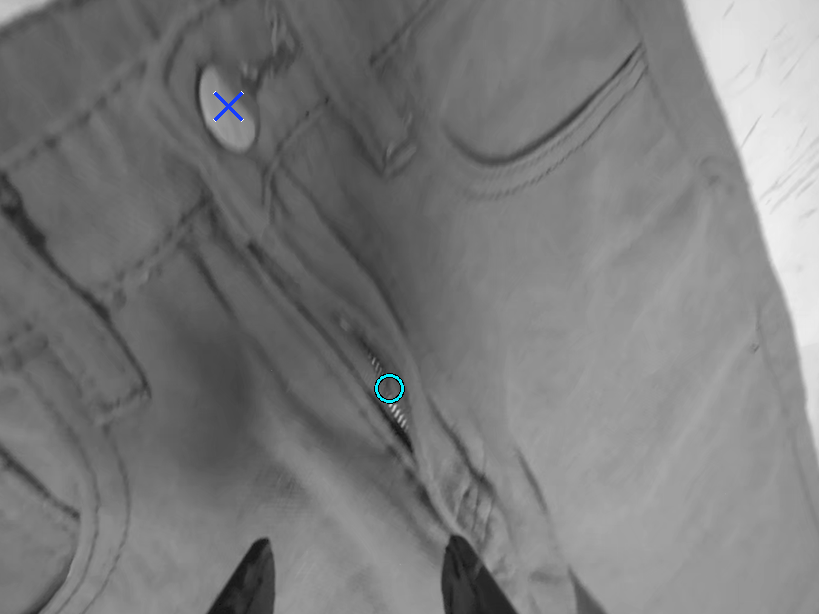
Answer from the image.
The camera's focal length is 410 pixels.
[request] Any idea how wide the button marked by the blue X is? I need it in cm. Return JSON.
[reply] {"answer_cm": 1.6}
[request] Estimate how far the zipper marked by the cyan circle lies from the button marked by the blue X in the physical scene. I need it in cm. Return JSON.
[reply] {"answer_cm": 9.5}
